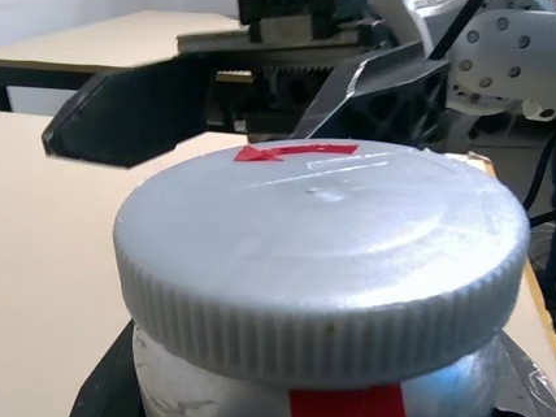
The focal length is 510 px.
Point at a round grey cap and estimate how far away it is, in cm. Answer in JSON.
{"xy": [322, 264], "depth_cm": 6.5}
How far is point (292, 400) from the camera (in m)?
0.07
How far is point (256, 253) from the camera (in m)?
0.07
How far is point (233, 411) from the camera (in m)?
0.07
